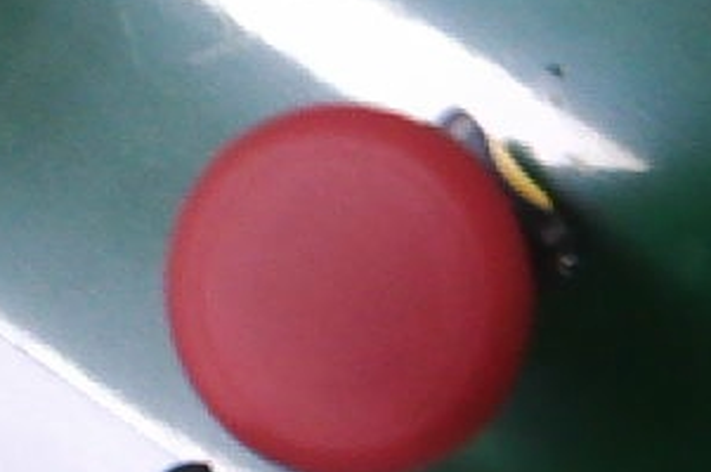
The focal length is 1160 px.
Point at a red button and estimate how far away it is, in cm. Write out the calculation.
Pixel: (353, 289)
Edges: (168, 292), (532, 292)
Size in pixels = 532 - 168 = 364 px
Actual size ≈ 3.6 cm
Distance from the camera = focal length · actual size / size in pixels = 1160 · 3.6 / 364 = 11.5 cm
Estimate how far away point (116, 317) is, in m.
0.195
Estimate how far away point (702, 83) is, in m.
0.185
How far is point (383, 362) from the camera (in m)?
0.111
